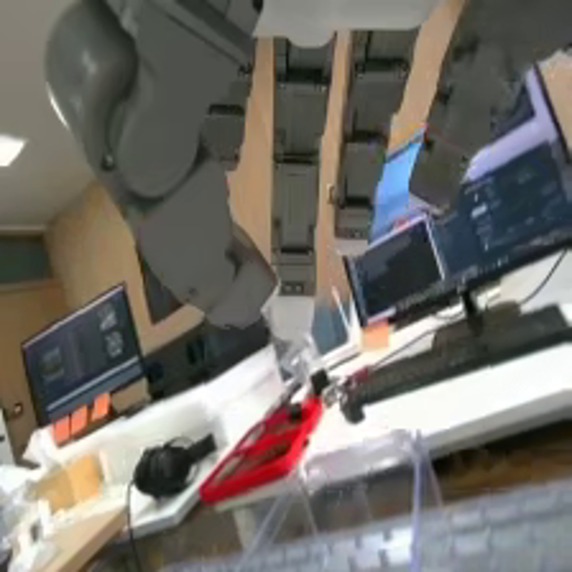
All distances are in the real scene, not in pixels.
The direct distance between the spot at (534, 542) and the spot at (381, 254) works out to 0.76 m.
A string stretched from the spot at (80, 312) to the spot at (146, 440) would measure 0.68 m.
Checking the spot at (534, 542) against the spot at (412, 307), the one with less depth is the spot at (534, 542).
The distance from the camera to the spot at (80, 312) is 1.53 m.
